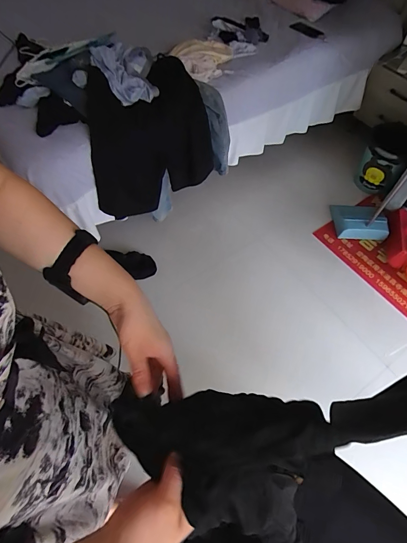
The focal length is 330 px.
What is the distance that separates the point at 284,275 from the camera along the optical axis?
1.689 metres

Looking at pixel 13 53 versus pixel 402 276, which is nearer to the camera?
pixel 13 53

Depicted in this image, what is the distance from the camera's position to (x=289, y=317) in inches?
64.78

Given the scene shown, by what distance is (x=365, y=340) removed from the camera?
4.841ft

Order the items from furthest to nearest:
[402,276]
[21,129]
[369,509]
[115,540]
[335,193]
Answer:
[335,193] → [402,276] → [21,129] → [369,509] → [115,540]

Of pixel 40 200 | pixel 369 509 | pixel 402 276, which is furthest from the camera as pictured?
pixel 402 276

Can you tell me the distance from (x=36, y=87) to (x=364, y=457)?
6.798 feet

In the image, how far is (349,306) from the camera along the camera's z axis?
156.6cm

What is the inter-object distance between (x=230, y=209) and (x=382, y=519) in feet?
4.400

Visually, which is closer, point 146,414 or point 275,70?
point 146,414

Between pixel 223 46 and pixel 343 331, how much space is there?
4.369ft

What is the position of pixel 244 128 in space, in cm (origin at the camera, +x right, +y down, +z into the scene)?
(19.2, -66.7, 154.9)

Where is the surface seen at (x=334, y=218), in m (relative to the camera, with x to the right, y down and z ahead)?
(0.672, -0.272, 1.696)

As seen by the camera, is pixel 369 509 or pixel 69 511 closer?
pixel 69 511

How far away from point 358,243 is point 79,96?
1.401 metres

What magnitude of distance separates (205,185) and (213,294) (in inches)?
21.78

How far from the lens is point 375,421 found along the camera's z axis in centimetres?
64.1

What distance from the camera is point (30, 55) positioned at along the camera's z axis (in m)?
1.320

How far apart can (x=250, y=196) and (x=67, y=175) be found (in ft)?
3.020

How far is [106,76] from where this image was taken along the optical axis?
3.850ft

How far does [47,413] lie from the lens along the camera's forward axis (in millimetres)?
456

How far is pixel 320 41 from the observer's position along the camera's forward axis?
1523mm

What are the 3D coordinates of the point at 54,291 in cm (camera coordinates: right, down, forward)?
(-51.8, 6.8, 115.6)
